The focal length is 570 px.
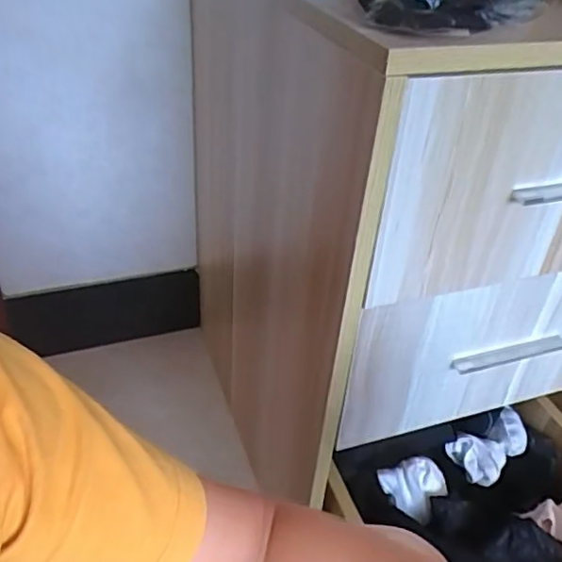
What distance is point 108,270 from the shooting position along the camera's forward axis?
1102 mm

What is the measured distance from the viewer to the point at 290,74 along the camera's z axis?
22.99 inches

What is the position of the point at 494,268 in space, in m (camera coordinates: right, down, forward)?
(0.188, -0.011, 0.501)

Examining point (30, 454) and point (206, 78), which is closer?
point (30, 454)

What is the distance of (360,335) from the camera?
502 mm

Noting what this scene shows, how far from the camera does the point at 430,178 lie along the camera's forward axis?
0.428 meters

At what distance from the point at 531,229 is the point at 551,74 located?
5.16 inches

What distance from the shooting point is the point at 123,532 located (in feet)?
0.879

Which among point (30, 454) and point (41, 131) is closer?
point (30, 454)

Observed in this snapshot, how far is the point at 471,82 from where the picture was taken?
1.269 feet

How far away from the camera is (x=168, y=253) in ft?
3.607

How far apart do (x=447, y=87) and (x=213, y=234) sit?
70.1 centimetres

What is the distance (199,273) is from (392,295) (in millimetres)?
705

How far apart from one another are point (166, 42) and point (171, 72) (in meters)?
0.049

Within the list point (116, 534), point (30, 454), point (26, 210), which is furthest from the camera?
point (26, 210)

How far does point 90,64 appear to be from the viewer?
2.885 feet

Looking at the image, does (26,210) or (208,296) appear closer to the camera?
(26,210)

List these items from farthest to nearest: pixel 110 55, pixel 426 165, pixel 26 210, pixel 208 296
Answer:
1. pixel 208 296
2. pixel 26 210
3. pixel 110 55
4. pixel 426 165

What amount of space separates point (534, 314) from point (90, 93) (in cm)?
73.2

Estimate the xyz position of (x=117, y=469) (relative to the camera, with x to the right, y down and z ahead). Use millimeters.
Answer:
(-77, 89, 269)

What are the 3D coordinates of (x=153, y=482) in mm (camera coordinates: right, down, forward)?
(-63, 99, 281)

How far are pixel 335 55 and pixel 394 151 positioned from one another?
10.0cm

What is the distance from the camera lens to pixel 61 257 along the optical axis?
108.2 centimetres
